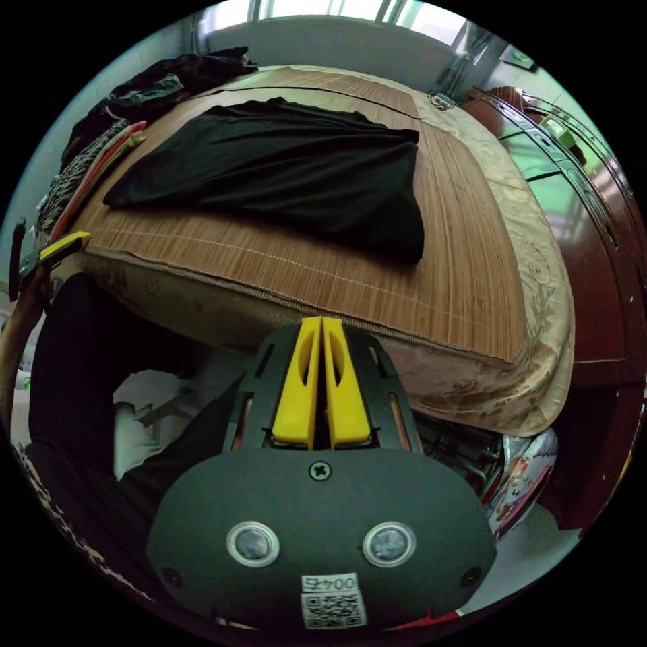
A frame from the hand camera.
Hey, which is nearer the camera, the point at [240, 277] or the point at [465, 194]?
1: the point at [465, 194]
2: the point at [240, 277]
2
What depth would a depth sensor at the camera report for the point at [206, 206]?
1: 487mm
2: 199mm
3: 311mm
2
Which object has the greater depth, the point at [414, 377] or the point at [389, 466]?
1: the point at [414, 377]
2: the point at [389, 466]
1
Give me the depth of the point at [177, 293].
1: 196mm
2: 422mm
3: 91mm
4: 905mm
1
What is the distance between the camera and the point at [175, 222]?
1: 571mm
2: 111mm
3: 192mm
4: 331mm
3
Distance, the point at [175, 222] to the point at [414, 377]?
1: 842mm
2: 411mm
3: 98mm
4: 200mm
2
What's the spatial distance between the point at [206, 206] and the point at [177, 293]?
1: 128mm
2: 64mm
1
